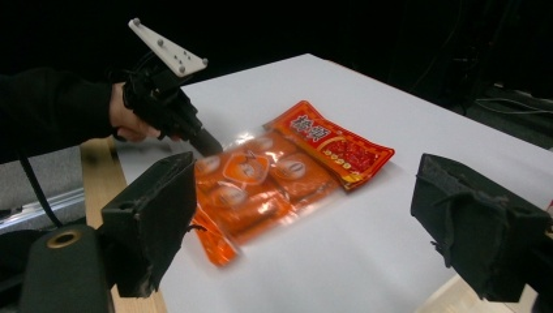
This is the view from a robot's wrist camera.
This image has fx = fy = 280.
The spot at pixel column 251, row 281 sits 0.256 m from the camera.
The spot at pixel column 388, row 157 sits 0.357 m from the camera.
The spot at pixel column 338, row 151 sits 0.375 m from the camera.
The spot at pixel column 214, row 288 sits 0.252 m from the camera.
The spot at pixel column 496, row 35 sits 1.292 m from the camera.
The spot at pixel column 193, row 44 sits 1.196 m from the camera.
